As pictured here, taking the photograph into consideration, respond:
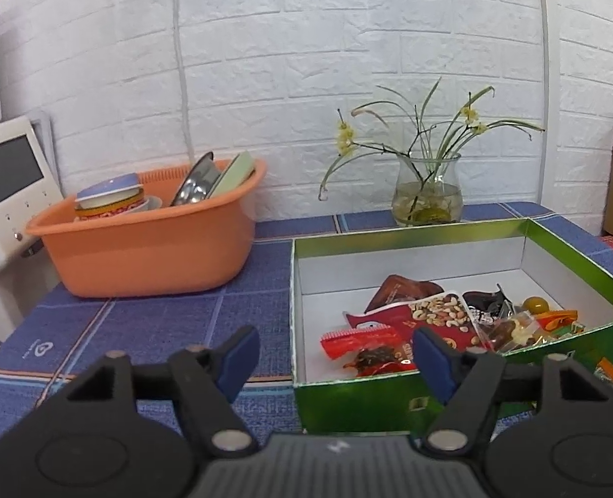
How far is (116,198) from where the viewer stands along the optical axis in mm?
452

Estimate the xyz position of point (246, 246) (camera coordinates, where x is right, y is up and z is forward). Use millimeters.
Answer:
(-78, 3, 477)

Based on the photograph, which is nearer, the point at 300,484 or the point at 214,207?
the point at 300,484

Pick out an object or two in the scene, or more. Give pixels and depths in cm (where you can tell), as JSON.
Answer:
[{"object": "orange packet", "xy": [560, 318], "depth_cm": 27.0}, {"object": "clear sweet bag", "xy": [510, 333]}, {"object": "red nut packet", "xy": [429, 318]}, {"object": "brown pouch", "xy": [402, 291], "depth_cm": 36.4}, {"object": "blue checked cloth", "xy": [132, 315], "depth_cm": 40.3}, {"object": "red strip packet", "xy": [370, 350], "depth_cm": 27.3}]

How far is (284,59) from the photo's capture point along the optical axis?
21.53 inches

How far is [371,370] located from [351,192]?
1.423ft

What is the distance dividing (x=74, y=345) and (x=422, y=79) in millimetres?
644

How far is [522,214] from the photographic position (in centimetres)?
58.4

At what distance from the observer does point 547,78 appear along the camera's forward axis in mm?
535

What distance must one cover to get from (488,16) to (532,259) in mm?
451

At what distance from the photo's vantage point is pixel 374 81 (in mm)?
562

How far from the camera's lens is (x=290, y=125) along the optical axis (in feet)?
1.948

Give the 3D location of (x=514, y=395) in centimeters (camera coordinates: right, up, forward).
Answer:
(5.7, -4.1, 8.5)

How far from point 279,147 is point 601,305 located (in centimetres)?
52.5

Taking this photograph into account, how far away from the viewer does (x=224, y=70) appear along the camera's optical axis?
1.811ft

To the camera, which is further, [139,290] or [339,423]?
[139,290]

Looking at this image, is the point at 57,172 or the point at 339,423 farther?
the point at 57,172

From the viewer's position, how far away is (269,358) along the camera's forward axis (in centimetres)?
32.1
